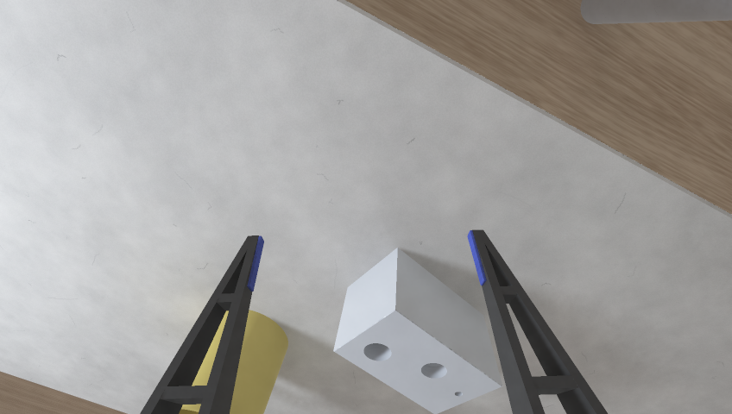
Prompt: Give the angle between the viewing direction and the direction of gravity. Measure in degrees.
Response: 31

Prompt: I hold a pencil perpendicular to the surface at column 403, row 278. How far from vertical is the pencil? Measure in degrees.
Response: 90

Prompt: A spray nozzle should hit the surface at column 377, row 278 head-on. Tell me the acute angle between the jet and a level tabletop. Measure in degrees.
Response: 0

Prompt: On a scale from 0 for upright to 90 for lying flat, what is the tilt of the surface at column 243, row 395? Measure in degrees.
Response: 0

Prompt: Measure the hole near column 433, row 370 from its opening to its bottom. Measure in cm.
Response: 1.0

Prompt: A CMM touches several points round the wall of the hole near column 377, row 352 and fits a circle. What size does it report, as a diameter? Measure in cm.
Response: 2.0

